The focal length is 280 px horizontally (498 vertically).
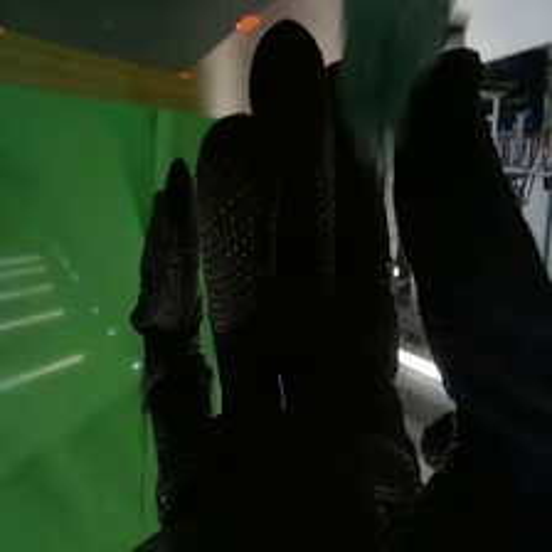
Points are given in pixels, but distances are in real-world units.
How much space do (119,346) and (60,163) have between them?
454 mm

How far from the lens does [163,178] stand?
1272 millimetres

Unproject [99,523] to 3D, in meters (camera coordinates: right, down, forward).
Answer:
(-0.758, 0.595, 1.168)

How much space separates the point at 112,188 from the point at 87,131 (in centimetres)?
14.1

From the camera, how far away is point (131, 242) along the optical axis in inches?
46.78

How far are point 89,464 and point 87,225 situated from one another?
0.55 metres

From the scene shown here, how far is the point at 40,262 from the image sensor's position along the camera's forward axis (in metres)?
0.98

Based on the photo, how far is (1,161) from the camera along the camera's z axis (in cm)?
89.9

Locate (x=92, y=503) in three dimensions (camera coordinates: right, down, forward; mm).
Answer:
(-774, 537, 1145)

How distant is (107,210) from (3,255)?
315mm

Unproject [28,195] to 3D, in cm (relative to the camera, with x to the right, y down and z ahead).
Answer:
(-85.9, -15.1, 94.6)

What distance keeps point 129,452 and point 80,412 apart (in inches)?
9.42

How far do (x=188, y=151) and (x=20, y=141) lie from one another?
0.61m

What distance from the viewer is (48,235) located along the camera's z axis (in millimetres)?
989

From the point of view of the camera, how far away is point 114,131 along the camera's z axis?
1.12m

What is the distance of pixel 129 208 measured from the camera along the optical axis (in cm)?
117.5

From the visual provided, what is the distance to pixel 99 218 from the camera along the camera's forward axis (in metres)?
1.10

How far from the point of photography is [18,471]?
0.97 metres
